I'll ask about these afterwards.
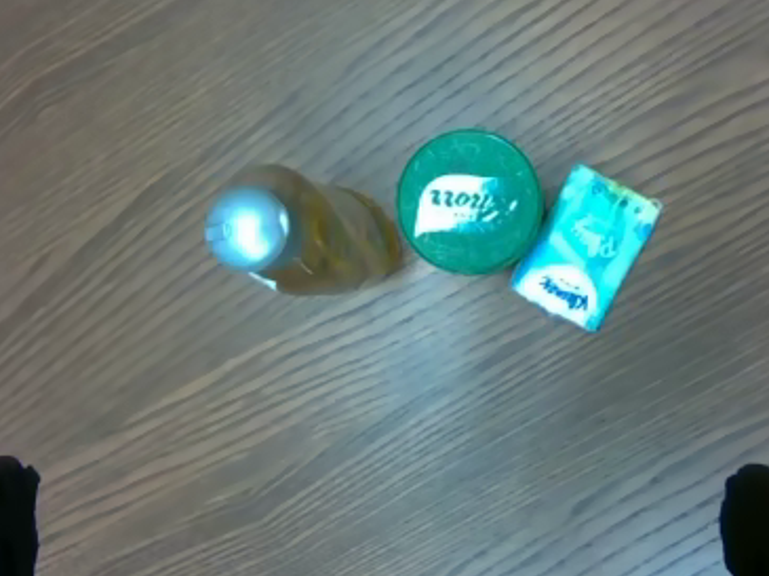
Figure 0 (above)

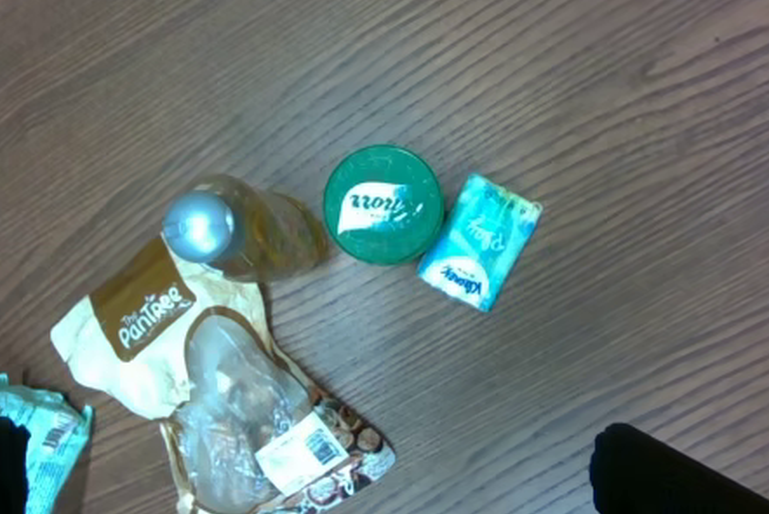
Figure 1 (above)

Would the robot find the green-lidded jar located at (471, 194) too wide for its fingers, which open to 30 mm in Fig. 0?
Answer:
Yes.
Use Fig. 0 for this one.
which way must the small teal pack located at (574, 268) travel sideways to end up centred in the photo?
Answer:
left
